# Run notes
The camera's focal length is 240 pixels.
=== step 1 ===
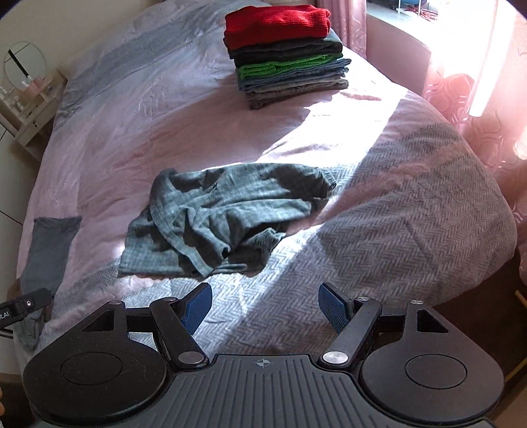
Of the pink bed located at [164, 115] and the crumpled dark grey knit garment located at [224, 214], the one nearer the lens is the crumpled dark grey knit garment.
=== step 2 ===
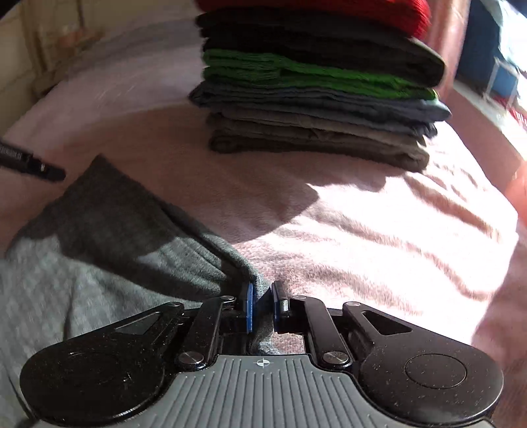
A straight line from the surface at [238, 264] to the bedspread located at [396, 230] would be 15 cm long.
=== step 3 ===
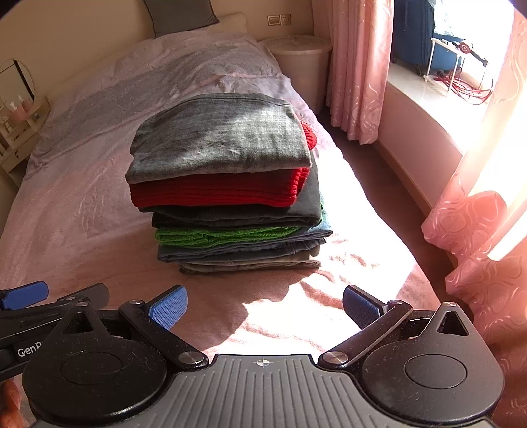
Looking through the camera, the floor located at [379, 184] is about 131 cm away.
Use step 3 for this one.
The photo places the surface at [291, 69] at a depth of 143 cm.
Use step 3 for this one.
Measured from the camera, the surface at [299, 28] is 157 cm away.
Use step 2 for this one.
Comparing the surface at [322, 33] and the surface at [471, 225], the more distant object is the surface at [471, 225].
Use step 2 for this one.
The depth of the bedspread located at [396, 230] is 21 cm.
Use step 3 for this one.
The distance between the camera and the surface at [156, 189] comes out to 34 cm.
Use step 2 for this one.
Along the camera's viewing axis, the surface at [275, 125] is 26 cm out.
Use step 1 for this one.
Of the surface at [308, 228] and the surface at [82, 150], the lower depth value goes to the surface at [308, 228].
